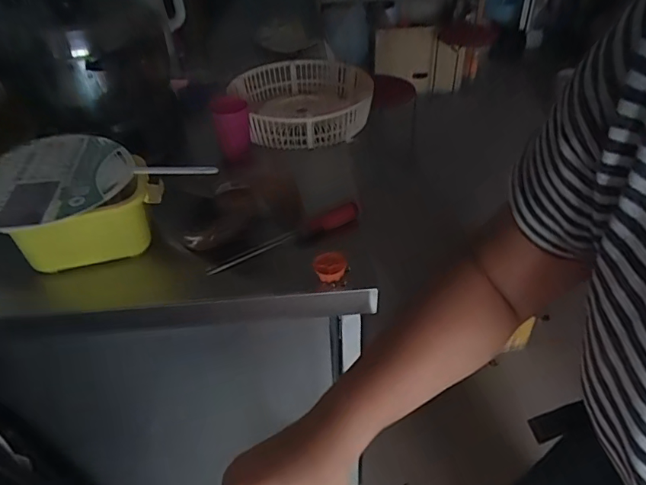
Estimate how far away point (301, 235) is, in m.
0.679
